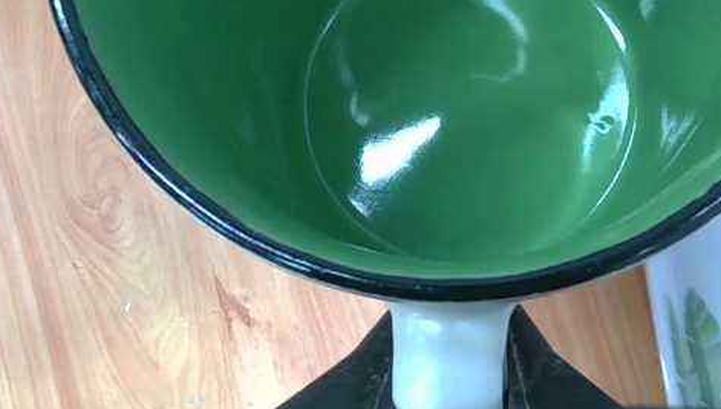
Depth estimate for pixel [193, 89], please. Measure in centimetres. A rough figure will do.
12 cm
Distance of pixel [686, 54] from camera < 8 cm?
no
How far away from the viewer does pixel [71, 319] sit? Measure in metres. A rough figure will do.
0.28 m
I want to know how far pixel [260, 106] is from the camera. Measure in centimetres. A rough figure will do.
14 cm
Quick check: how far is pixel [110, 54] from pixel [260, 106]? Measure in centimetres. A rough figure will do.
5 cm
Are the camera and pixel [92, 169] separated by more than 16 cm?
yes
